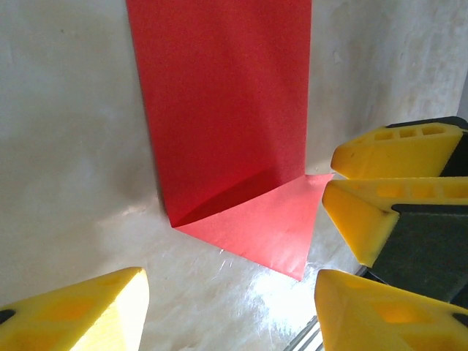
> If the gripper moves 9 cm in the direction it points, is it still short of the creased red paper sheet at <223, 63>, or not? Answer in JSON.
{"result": false}
